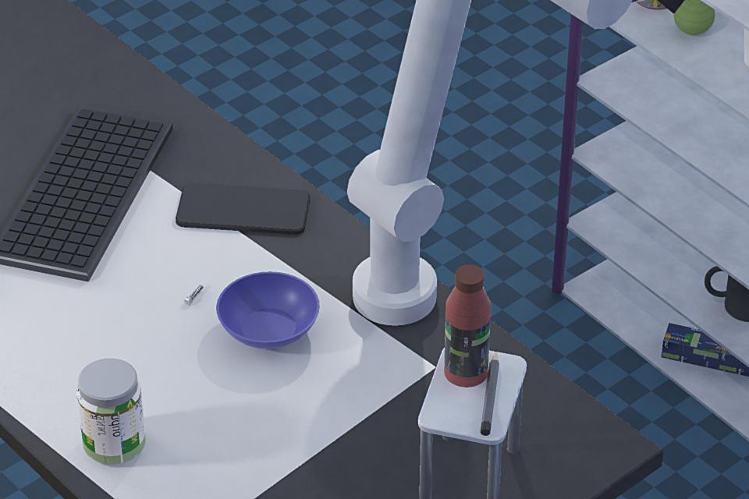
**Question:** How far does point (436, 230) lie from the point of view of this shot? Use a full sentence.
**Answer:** Point (436, 230) sits 4.15 metres from the camera.

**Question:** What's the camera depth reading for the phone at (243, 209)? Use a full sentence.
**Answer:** The phone at (243, 209) is at a depth of 2.88 metres.

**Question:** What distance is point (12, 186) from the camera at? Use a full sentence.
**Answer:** The scene depth at point (12, 186) is 2.93 metres.

